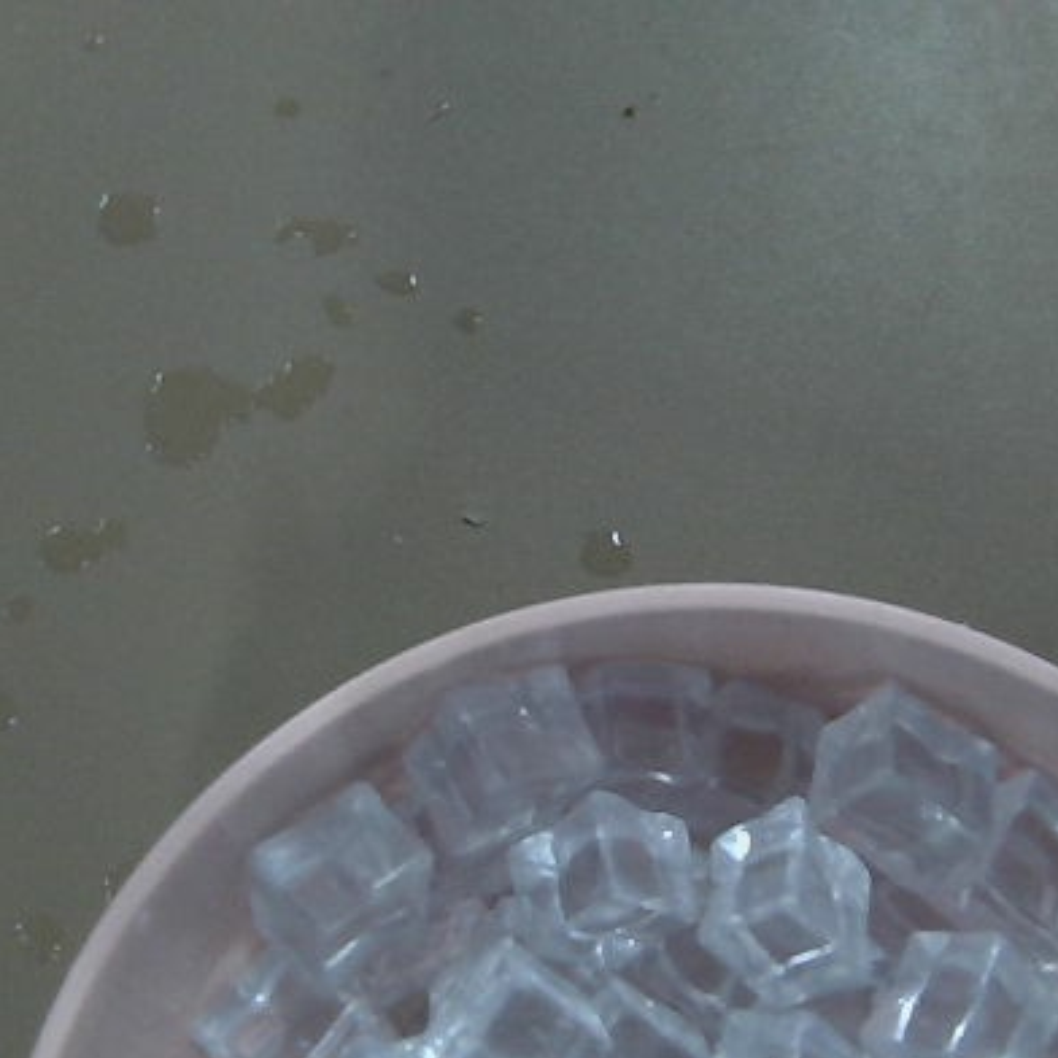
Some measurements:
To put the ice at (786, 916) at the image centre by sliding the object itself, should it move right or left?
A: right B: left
B
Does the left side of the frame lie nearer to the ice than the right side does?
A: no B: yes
A
